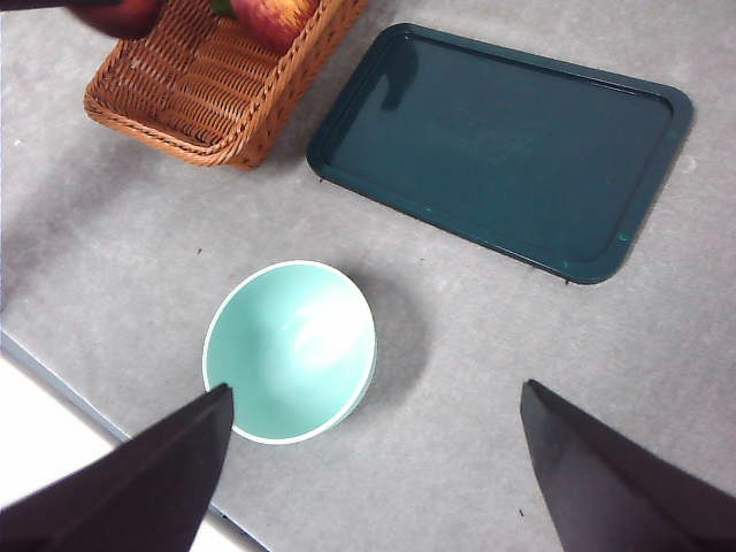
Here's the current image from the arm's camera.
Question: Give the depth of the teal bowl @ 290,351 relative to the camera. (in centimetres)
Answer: approx. 39.1 cm

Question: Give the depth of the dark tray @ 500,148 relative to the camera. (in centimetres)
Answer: approx. 40.1 cm

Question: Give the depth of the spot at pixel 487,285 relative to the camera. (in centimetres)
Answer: approx. 37.0 cm

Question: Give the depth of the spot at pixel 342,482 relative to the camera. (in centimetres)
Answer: approx. 35.0 cm

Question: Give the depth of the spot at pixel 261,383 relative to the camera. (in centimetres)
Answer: approx. 36.8 cm

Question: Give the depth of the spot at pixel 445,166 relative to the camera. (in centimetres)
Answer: approx. 41.0 cm

